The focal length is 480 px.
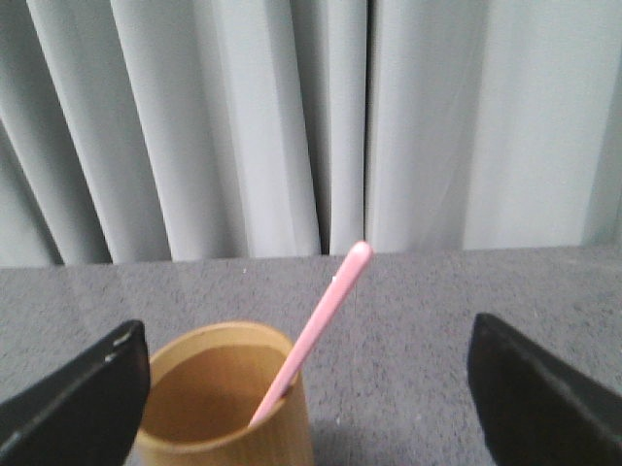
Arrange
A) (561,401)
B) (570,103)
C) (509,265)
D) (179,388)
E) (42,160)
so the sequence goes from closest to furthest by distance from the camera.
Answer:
(561,401) → (179,388) → (570,103) → (509,265) → (42,160)

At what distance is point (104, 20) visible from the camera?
0.50 meters

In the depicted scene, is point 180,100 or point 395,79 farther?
point 180,100

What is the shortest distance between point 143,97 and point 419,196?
318mm

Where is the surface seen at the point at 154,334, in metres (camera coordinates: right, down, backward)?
(-0.151, 0.111, -0.471)

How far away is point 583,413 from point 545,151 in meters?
0.49

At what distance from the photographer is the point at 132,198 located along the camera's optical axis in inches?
23.41

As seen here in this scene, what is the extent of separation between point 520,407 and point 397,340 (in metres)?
0.34

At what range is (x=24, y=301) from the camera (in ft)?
1.82

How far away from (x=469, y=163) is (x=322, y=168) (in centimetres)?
16.8

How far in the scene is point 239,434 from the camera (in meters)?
0.20

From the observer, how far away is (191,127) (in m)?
0.54

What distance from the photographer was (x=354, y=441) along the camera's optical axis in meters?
0.34

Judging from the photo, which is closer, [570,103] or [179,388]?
[179,388]

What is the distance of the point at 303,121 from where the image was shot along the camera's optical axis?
516 millimetres

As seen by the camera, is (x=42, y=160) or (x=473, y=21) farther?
(x=42, y=160)

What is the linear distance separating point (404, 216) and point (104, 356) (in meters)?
0.48

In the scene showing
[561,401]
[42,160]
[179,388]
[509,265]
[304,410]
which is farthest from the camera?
[42,160]

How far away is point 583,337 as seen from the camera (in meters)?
0.41

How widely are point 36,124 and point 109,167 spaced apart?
0.09 meters

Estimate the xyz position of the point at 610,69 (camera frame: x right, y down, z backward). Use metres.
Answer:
(0.279, -0.140, -0.444)

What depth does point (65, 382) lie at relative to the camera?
84 mm

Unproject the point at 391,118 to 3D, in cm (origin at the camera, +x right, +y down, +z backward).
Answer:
(8.7, -10.7, -49.7)
